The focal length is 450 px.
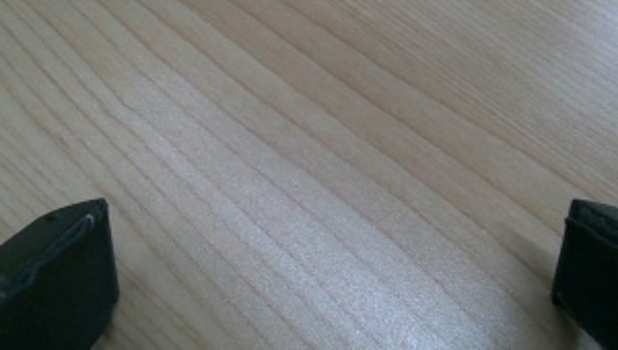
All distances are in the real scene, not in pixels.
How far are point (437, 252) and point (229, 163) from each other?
54 millimetres

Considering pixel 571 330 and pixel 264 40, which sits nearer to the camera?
pixel 571 330

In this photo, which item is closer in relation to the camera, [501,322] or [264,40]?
[501,322]

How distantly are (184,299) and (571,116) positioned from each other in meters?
0.108

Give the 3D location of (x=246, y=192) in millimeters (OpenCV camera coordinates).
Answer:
(-15, 4, 107)

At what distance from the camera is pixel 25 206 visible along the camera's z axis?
0.342 feet

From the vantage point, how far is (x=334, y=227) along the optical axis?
0.104 metres

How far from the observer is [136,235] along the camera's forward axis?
0.333ft

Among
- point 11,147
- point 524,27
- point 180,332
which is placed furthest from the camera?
point 524,27

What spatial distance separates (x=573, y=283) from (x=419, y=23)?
86 mm

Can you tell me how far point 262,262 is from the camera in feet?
0.326

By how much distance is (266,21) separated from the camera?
0.134 m

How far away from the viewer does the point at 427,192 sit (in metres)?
0.109

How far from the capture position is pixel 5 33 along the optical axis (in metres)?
0.130

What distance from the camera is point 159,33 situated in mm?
131

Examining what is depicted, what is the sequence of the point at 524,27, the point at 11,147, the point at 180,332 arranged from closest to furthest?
the point at 180,332
the point at 11,147
the point at 524,27

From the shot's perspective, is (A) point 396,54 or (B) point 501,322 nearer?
(B) point 501,322

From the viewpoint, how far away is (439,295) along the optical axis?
0.097 m

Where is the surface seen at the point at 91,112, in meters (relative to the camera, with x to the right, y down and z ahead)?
(-0.058, -0.017, 0.118)

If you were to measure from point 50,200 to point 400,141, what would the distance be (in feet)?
0.287

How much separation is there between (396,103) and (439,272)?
0.046 metres

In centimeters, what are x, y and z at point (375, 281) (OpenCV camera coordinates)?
(1.5, 2.3, 9.8)

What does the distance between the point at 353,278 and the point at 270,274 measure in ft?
0.059
